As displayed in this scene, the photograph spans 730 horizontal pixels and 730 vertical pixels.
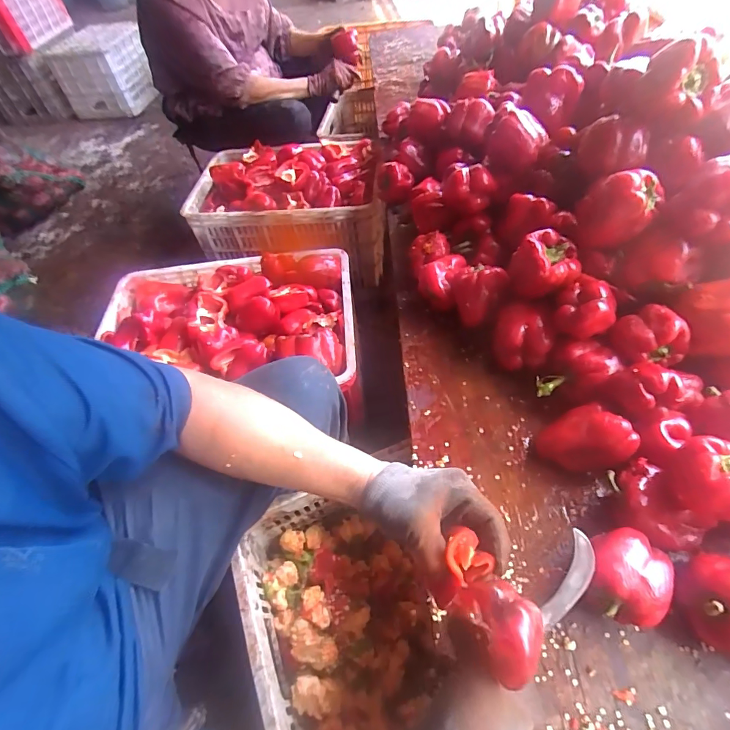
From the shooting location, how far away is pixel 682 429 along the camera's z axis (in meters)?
0.454

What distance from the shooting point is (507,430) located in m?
0.538

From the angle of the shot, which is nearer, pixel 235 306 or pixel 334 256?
pixel 235 306

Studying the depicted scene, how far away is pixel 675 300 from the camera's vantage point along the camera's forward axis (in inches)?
19.01

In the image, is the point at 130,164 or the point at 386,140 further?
the point at 130,164

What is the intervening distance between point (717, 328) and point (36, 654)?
0.662m

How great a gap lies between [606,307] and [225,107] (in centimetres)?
115.5

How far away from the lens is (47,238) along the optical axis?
4.890 ft

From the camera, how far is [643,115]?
0.531 meters

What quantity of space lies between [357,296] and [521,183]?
59.2 cm

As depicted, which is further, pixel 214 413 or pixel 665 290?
pixel 665 290

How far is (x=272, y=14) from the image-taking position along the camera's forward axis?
1.235 metres

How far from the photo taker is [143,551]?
0.376 meters

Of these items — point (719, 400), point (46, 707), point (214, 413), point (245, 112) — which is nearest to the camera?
point (46, 707)

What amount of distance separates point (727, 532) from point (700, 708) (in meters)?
0.164

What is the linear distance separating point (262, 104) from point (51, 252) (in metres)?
0.943

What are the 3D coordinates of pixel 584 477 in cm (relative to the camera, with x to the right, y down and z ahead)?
(26.8, 13.8, 49.3)

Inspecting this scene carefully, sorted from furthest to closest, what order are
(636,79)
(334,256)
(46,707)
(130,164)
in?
(130,164) → (334,256) → (636,79) → (46,707)

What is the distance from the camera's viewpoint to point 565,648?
0.396 m

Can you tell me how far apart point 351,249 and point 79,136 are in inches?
79.11

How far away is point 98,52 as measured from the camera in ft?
6.208

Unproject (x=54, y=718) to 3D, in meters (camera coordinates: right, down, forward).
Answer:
(-0.197, 0.224, 0.255)

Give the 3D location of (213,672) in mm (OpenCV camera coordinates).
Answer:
(-237, 478, 628)
